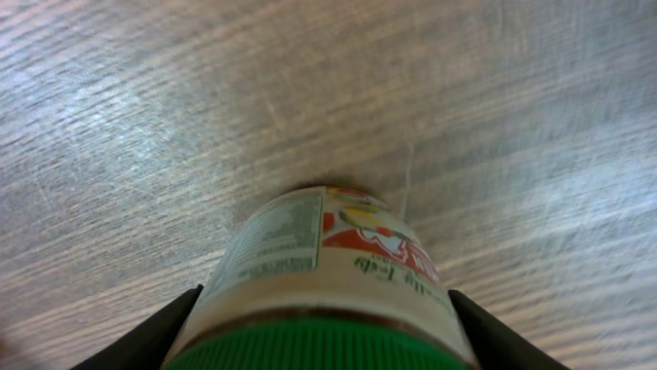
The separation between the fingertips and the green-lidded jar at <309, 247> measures 0.028 meters.
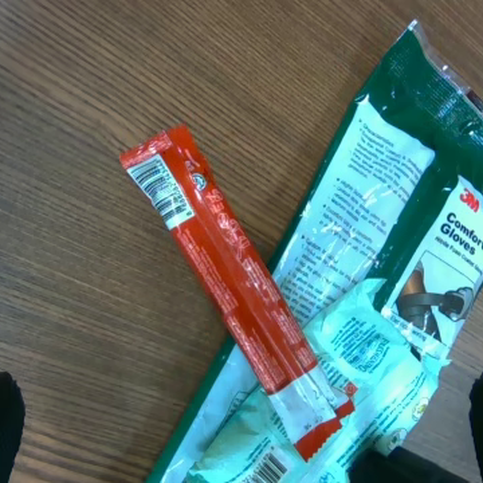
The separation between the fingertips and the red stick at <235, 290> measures 0.097 meters.
